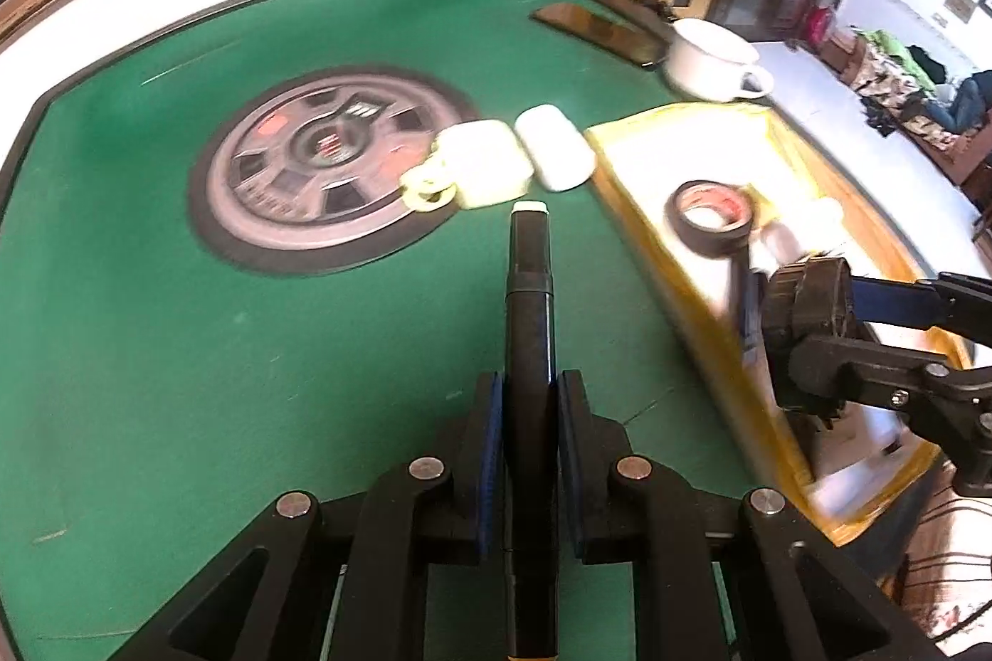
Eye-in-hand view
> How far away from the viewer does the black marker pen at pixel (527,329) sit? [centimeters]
The depth is 12.6 cm.
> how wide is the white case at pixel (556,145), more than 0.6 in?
Yes
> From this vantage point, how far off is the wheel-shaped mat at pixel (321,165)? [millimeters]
That's 266 mm.
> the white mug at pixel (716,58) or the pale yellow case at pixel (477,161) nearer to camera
The pale yellow case sits closer.
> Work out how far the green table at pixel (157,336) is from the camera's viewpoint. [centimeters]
It's roughly 18.0 cm from the lens.
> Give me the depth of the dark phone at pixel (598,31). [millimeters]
It's 431 mm away.
